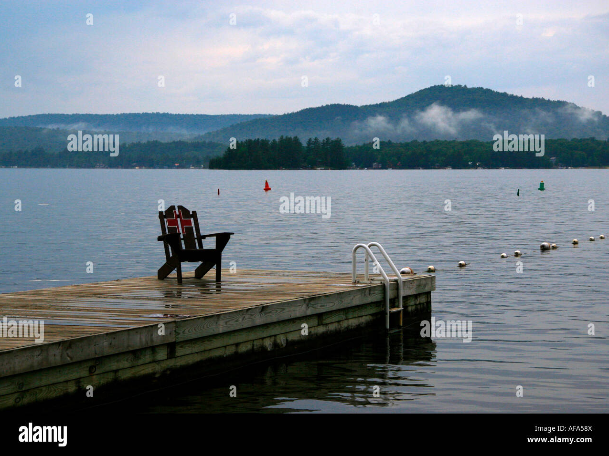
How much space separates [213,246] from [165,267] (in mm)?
20689

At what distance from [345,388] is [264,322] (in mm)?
1515

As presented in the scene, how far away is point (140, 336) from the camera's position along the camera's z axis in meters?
9.61

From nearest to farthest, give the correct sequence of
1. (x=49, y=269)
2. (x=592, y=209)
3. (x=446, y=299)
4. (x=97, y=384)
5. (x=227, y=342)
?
(x=97, y=384) < (x=227, y=342) < (x=446, y=299) < (x=49, y=269) < (x=592, y=209)

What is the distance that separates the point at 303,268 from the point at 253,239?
1204 centimetres

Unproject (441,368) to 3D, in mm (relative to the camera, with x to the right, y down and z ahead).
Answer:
(2187, 2252, 12568)

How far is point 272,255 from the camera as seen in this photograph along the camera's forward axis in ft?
101

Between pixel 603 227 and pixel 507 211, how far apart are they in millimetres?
16176

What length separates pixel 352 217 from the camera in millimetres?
53591

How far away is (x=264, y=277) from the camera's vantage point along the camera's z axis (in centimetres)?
1512

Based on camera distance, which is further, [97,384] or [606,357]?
[606,357]

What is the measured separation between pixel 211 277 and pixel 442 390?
18.3 feet

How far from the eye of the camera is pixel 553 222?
49580 mm

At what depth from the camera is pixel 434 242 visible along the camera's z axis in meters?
35.6

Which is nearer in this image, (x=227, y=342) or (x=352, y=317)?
(x=227, y=342)

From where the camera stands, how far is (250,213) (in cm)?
5957

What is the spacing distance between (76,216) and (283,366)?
4685 cm

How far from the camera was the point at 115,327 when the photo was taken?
32.0 ft

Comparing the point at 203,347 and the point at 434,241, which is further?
the point at 434,241

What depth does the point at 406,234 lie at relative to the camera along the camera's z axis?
4006 centimetres

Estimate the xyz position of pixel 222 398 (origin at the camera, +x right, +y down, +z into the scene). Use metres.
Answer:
(-1.10, 2.30, 10.59)

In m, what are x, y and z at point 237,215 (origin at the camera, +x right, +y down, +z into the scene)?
(-4.91, -0.89, 57.29)

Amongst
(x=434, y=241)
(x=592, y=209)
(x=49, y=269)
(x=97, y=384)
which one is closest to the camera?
(x=97, y=384)
